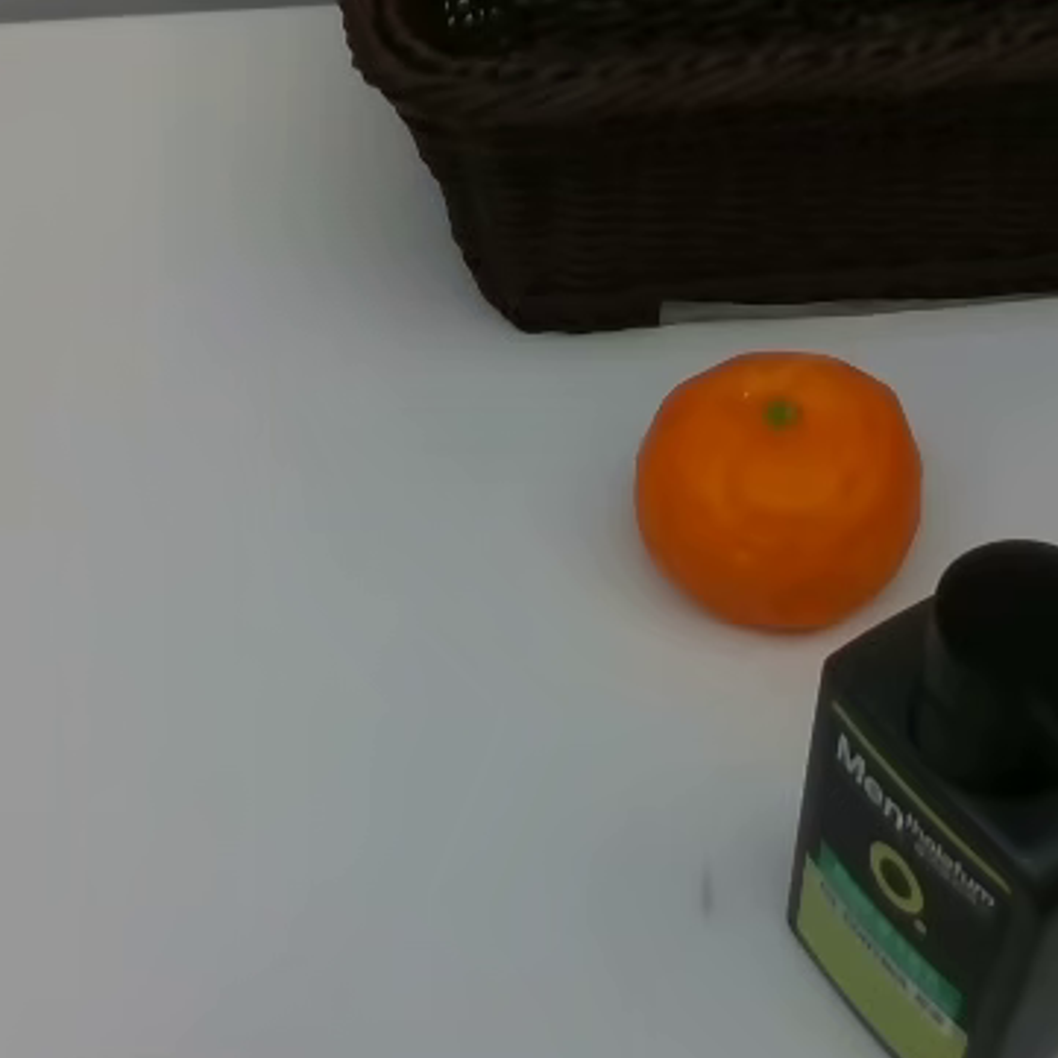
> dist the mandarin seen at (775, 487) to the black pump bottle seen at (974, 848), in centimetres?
14.3
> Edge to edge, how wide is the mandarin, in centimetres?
7.2
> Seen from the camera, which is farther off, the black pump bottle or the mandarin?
mandarin
